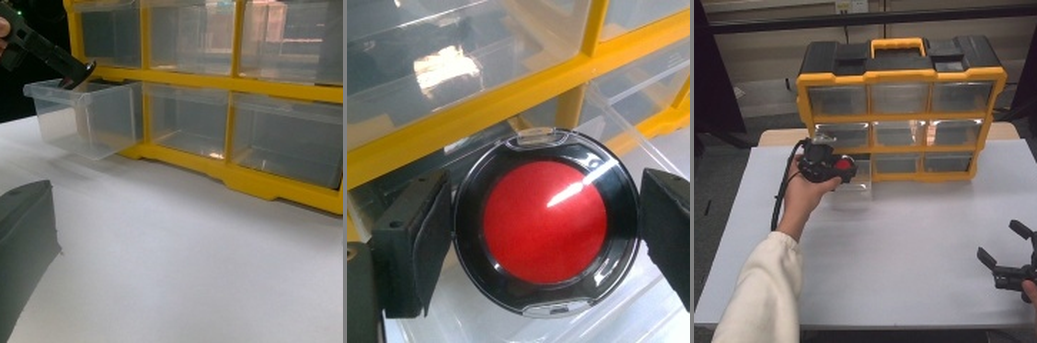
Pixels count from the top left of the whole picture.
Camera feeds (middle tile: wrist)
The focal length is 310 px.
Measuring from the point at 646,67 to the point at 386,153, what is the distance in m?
0.138

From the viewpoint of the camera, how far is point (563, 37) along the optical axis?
129mm

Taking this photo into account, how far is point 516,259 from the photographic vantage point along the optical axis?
0.085 metres

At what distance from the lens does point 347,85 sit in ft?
0.306

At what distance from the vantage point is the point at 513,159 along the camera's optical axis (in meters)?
0.088

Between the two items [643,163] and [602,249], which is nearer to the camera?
[602,249]

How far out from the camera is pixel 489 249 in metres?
0.086

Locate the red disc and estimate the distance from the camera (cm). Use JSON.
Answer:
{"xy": [544, 221], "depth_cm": 8.6}

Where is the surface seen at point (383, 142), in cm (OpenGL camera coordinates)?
(-4.8, 1.0, -11.0)

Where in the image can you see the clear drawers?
(427, 70)

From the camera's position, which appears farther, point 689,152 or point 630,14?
point 689,152

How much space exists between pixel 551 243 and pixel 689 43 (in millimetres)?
155

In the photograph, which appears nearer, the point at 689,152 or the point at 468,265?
the point at 468,265

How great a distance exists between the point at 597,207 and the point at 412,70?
0.243 ft

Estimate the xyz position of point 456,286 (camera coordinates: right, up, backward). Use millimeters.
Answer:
(-40, -74, -197)

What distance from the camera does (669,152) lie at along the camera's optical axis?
0.264m

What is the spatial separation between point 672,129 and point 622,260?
211mm

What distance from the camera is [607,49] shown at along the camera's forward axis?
0.145 meters

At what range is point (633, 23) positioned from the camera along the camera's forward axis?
0.150 m
